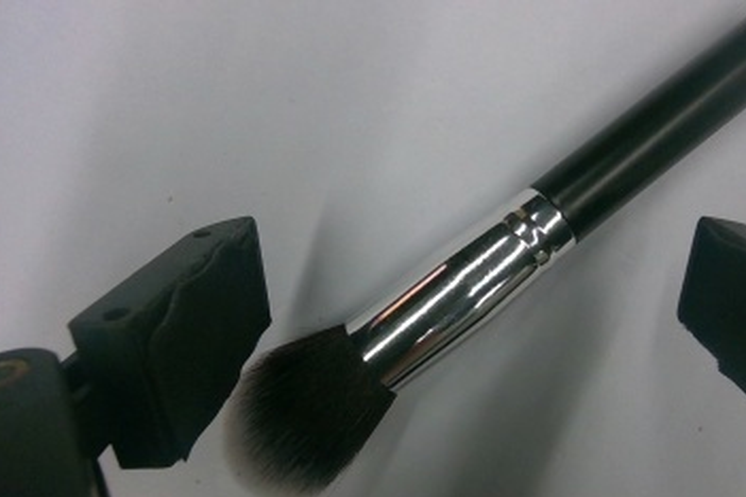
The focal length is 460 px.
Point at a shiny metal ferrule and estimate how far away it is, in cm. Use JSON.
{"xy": [411, 328], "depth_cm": 9.7}
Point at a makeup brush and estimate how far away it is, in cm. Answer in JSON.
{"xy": [315, 398], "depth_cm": 9.4}
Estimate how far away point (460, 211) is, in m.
0.11
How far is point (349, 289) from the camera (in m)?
0.11
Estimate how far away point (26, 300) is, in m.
0.11
